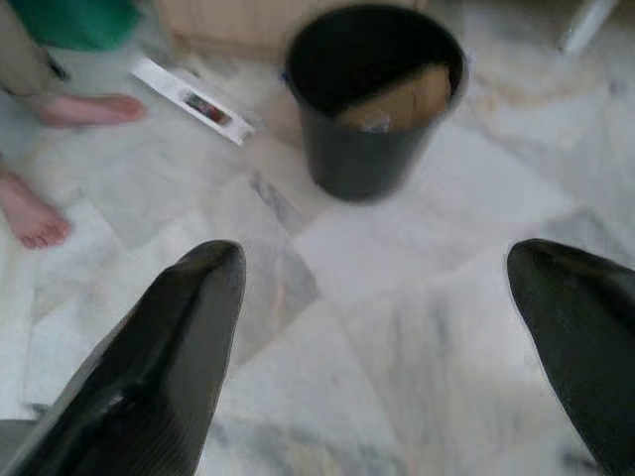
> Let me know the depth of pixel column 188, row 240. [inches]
Pixel column 188, row 240 sits about 33.0 in away.
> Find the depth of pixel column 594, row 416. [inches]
About 2.8 in from the camera.
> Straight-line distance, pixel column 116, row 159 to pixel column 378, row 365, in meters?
Estimated: 0.726 m.
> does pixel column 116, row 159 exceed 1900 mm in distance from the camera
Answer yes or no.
no
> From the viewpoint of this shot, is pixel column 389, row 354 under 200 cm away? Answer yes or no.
yes
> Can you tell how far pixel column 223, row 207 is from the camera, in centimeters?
About 86.9 cm from the camera.
